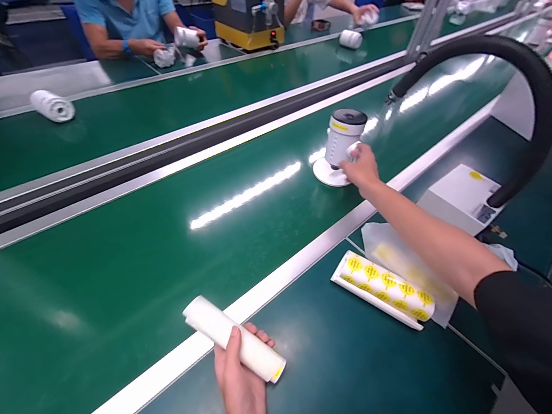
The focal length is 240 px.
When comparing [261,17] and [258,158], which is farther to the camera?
[258,158]

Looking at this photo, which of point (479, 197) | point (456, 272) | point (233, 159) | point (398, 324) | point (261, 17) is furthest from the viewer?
point (233, 159)

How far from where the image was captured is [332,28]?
1717 millimetres

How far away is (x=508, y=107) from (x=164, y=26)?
179.2 centimetres

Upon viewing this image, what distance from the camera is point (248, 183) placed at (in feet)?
5.266

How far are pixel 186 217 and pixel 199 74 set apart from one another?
2.802ft

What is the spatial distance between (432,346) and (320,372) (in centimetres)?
20.4

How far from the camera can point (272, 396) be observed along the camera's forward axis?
36.5 centimetres

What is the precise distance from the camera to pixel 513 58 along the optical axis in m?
0.398

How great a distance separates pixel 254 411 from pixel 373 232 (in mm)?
382

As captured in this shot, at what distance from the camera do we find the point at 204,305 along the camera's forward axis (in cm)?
38.2

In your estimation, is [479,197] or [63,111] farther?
[63,111]

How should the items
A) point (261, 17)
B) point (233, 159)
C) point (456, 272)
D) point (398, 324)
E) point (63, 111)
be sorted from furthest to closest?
1. point (233, 159)
2. point (261, 17)
3. point (63, 111)
4. point (398, 324)
5. point (456, 272)

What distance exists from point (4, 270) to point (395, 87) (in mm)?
1173

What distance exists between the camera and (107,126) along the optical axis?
1238mm

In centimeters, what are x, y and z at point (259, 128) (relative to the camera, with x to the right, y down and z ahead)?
(-12.0, -58.5, 179.7)

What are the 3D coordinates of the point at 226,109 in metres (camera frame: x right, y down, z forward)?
(-0.328, -0.647, 1.601)

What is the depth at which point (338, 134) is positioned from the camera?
59.8 centimetres

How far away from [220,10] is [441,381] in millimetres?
1716

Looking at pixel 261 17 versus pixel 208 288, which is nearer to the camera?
pixel 208 288

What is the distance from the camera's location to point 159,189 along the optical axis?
131.2 centimetres

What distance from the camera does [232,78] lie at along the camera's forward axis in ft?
4.966

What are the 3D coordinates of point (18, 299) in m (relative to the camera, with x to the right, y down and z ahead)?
(-0.818, 0.295, 0.763)
